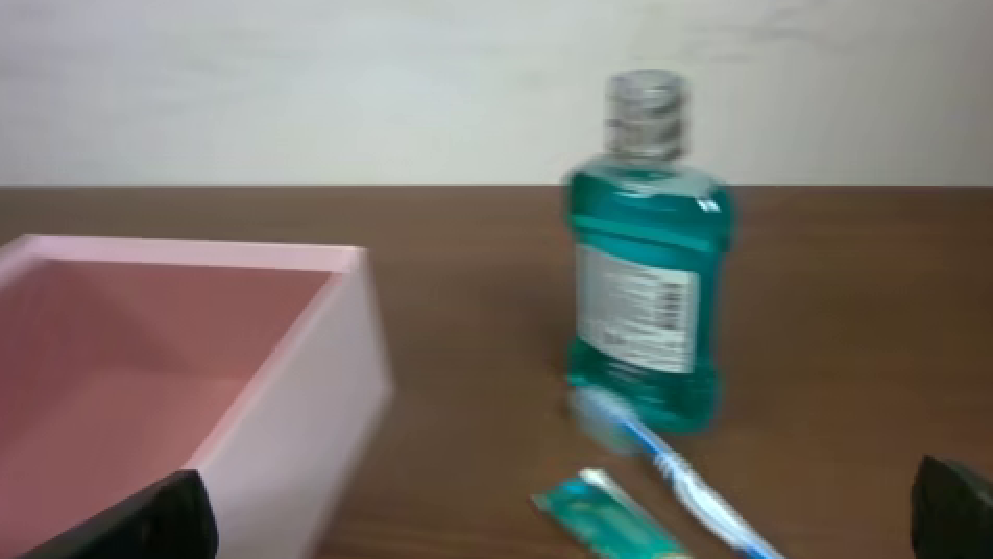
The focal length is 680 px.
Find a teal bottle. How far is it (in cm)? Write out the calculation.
Position in the image: (647, 261)
Opposite edges: (576, 251), (727, 251)
Apparent size = 727 - 576 = 151 px
Physical size ≈ 6.9 cm
Depth = focal length · physical size / apparent size = 680 · 6.9 / 151 = 31.1 cm
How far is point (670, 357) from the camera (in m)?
0.322
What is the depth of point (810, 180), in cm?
60.9
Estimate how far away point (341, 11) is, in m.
0.581
